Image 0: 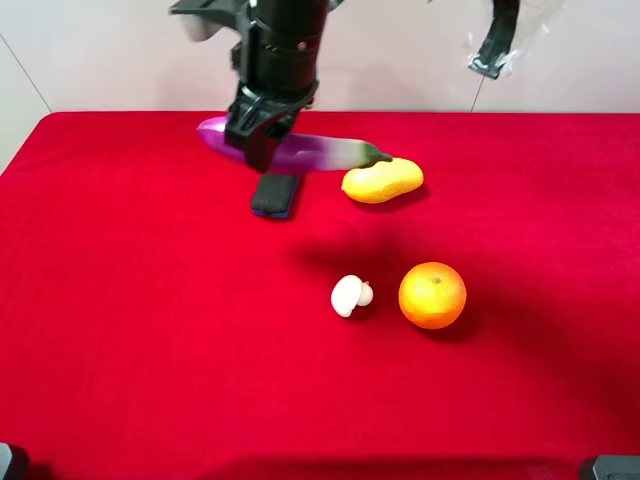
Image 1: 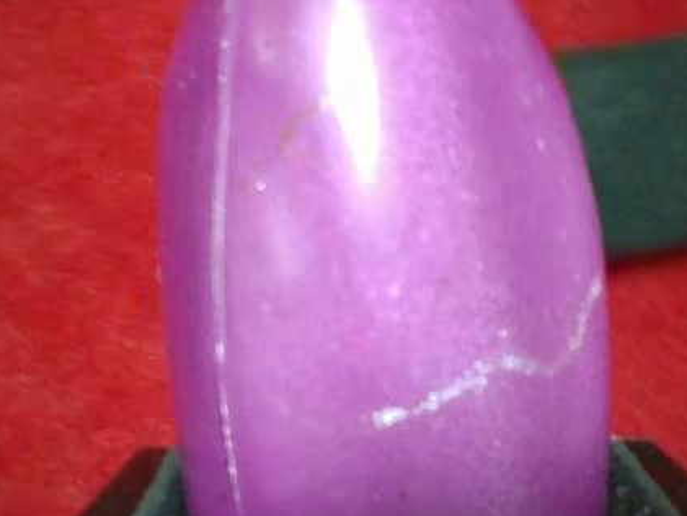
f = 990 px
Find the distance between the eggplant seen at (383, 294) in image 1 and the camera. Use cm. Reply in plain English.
In camera coordinates, the eggplant seen at (383, 294) in image 1 has a depth of 9.2 cm.
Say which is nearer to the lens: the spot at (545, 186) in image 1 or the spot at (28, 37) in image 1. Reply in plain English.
Comparing the spot at (545, 186) in image 1 with the spot at (28, 37) in image 1, the nearer to the camera is the spot at (545, 186) in image 1.
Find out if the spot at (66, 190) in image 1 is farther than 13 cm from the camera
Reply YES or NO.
YES
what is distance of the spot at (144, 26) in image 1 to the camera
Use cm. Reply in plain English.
The camera is separated from the spot at (144, 26) in image 1 by 27.8 cm.
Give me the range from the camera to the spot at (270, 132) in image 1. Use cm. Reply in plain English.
The spot at (270, 132) in image 1 has a depth from the camera of 9.3 cm.
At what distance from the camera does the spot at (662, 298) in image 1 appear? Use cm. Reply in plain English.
Relative to the camera, the spot at (662, 298) in image 1 sits at a depth of 28.2 cm.
